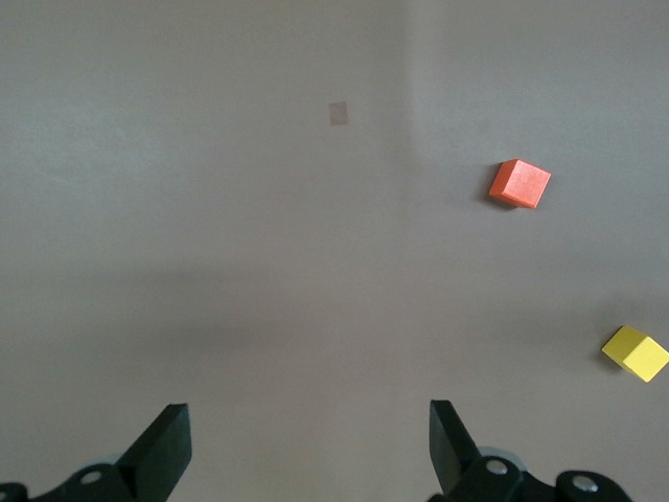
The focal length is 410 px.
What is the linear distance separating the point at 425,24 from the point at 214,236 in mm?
404

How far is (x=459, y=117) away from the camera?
550mm

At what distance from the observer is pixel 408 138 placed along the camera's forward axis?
554 millimetres

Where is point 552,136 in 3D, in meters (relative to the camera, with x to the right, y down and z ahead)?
(0.296, -0.164, 0.555)

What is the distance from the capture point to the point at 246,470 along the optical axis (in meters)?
0.63

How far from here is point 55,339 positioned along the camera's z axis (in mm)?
592

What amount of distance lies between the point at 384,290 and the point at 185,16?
45.5cm

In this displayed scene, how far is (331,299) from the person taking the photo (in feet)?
1.93

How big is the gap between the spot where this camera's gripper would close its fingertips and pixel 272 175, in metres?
0.44

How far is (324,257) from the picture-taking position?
1.894ft

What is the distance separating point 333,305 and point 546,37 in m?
0.46

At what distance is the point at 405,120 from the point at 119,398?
58.4 centimetres

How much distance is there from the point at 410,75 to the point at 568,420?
0.56 m

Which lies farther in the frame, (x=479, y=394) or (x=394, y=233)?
(x=479, y=394)

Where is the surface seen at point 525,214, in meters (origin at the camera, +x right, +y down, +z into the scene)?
(0.266, -0.058, 0.571)

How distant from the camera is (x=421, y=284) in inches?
23.04

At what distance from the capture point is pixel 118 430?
2.019ft

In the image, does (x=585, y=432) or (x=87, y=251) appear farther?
(x=585, y=432)

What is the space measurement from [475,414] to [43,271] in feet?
2.20

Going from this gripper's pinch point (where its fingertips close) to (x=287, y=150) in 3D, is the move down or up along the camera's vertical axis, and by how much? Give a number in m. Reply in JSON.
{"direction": "up", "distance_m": 0.207}

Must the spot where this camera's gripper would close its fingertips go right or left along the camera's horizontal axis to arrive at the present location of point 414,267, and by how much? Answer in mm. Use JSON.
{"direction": "right", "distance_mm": 120}

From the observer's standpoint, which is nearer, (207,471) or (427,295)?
(427,295)

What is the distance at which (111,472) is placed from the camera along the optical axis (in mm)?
106

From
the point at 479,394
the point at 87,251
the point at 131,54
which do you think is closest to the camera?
the point at 131,54

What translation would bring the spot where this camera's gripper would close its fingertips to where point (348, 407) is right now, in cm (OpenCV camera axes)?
(2.7, 16.8, 44.8)

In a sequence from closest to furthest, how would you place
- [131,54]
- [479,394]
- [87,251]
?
[131,54] → [87,251] → [479,394]

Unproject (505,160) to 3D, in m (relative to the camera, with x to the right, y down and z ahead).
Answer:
(0.232, -0.132, 0.559)
